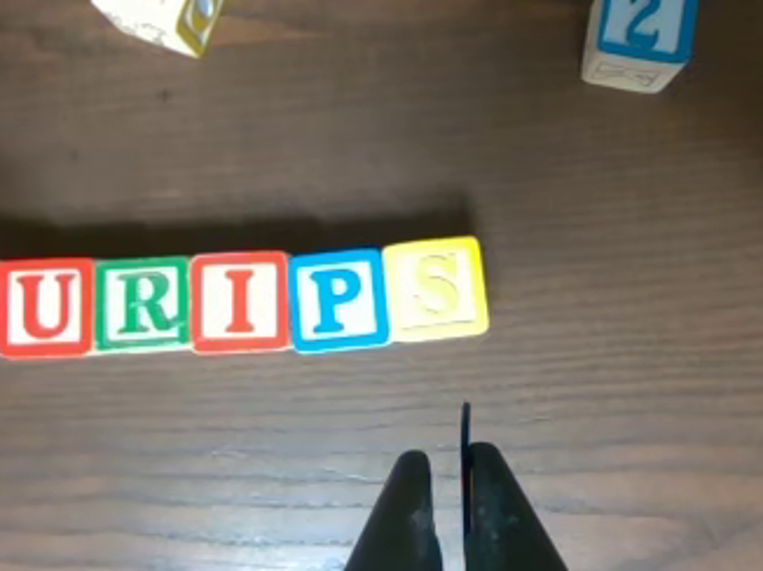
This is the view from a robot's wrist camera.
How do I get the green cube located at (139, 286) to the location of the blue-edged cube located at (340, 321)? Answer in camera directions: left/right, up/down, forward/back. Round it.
Right: 0.06 m; down: 0.01 m; back: 0.00 m
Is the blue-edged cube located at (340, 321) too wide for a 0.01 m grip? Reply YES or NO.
YES
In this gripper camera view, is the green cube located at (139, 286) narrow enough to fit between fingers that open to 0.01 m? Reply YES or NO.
NO
